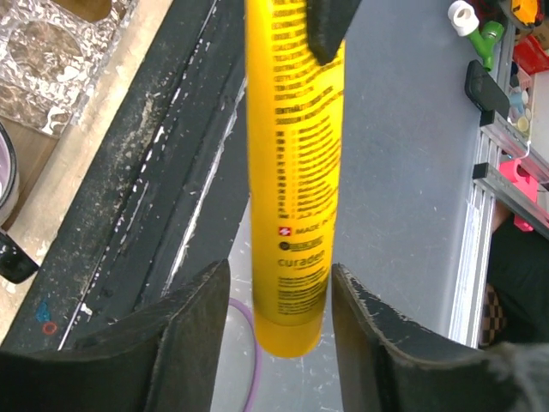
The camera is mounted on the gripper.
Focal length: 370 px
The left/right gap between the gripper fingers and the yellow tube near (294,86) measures 6 mm right.
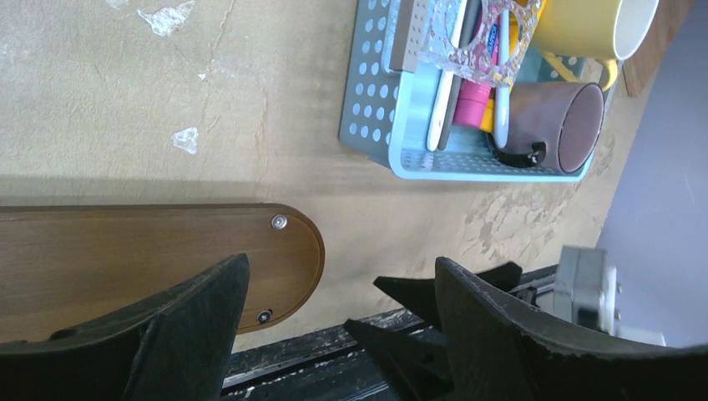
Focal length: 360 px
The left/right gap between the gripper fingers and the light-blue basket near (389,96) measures 27 mm right.
